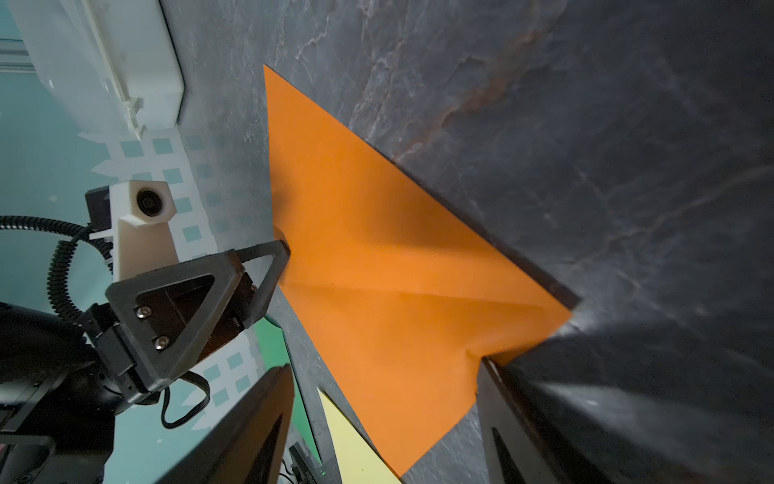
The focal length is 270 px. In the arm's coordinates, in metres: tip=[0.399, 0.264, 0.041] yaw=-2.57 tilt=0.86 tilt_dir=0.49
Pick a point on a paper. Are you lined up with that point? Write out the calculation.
Paper: pixel (361, 466)
Going straight down, the gripper lands at: (437, 343)
Gap right in the picture ~ -0.068 m
Gap up in the picture ~ -0.181 m
Picture right, in the arm's axes = (cos(yaw), sin(yaw)) = (cos(-2.57), sin(-2.57)) = (-0.841, -0.541)
Picture up, in the arm's axes = (-sin(yaw), cos(yaw)) = (0.541, -0.841)
Move = gap right * picture right + gap up * picture up = -0.068 * (-0.841, -0.541) + (-0.181) * (0.541, -0.841) = (-0.041, 0.189) m
New position = tip + move = (0.399, 0.264) + (-0.041, 0.189) = (0.358, 0.453) m
Distance to move = sqrt((-0.041)**2 + 0.189**2) = 0.193 m
Lined up (within 0.02 m)? 0.193 >= 0.02, so no
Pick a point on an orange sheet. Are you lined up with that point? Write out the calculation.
Orange sheet: pixel (406, 298)
Going straight down, the gripper lands at: (437, 343)
Gap right in the picture ~ -0.019 m
Gap up in the picture ~ 0.012 m
Picture right, in the arm's axes = (cos(yaw), sin(yaw)) = (cos(-2.57), sin(-2.57)) = (-0.841, -0.541)
Picture up, in the arm's axes = (-sin(yaw), cos(yaw)) = (0.541, -0.841)
Move = gap right * picture right + gap up * picture up = -0.019 * (-0.841, -0.541) + 0.012 * (0.541, -0.841) = (0.022, 0.000) m
New position = tip + move = (0.399, 0.264) + (0.022, 0.000) = (0.421, 0.264) m
Distance to move = sqrt(0.022**2 + 0.000**2) = 0.022 m
Lined up (within 0.02 m)? 0.022 >= 0.02, so no
